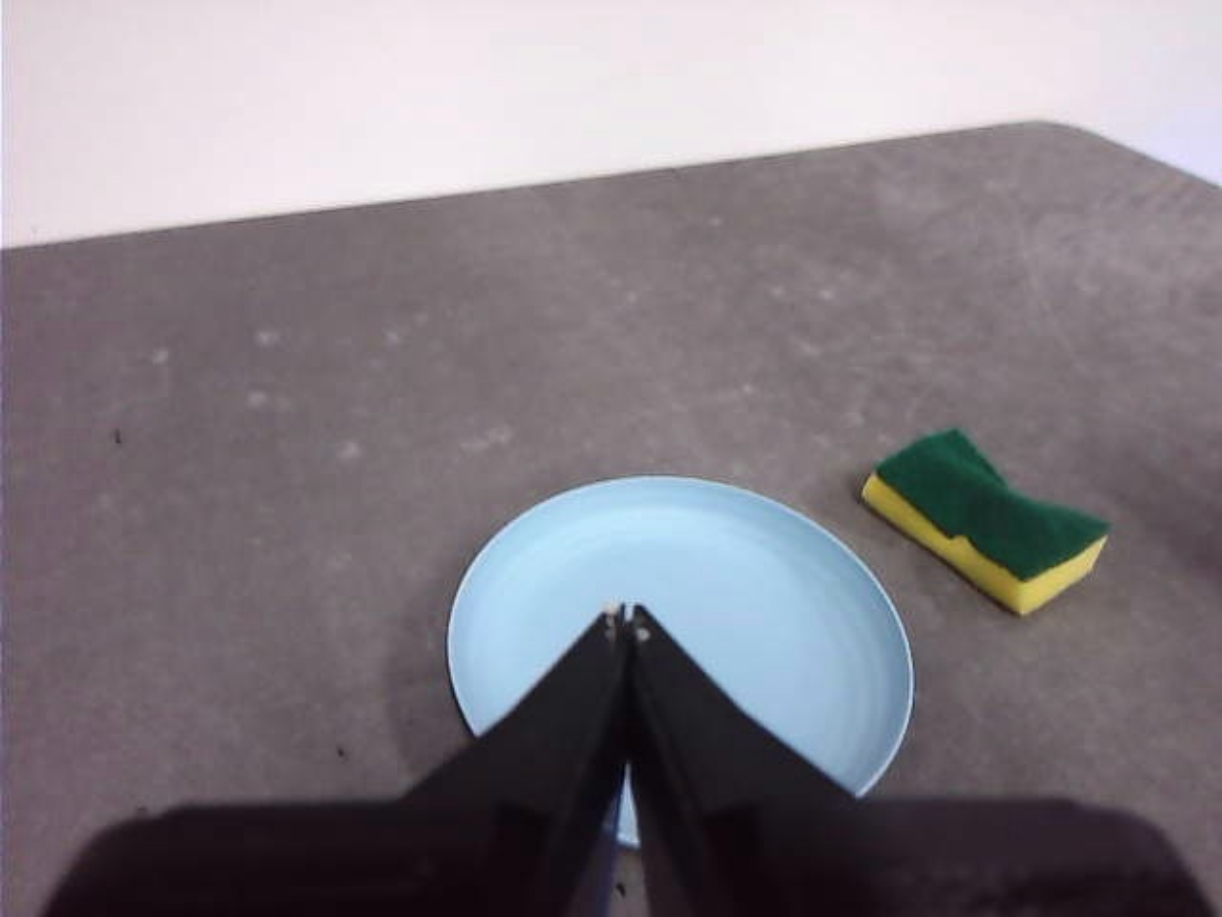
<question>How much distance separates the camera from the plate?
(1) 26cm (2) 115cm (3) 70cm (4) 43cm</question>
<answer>4</answer>
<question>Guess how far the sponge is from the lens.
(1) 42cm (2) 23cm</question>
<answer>1</answer>
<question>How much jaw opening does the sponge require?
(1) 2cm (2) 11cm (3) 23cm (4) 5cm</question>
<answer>4</answer>
